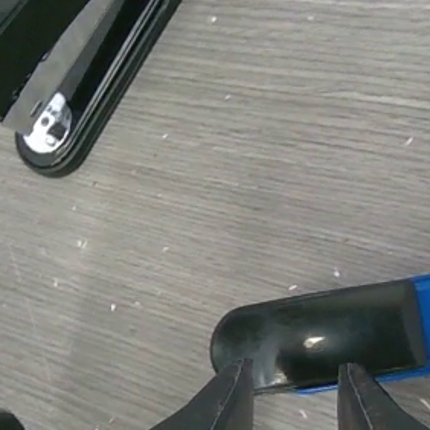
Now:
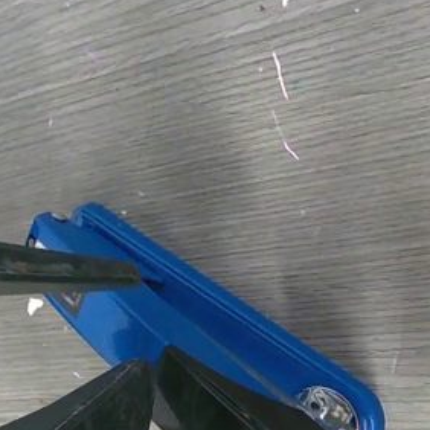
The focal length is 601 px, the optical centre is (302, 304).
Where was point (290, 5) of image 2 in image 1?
out of view
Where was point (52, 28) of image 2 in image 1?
out of view
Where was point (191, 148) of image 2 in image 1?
out of view
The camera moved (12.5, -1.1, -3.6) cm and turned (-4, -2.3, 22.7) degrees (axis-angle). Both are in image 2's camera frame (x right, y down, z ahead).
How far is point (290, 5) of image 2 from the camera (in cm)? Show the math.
Same point in image 1: out of view, so can't triangulate
Estimated depth ≈ 20.6 cm
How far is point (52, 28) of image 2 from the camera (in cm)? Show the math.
Same point in image 1: out of view, so can't triangulate
Estimated depth ≈ 24.3 cm
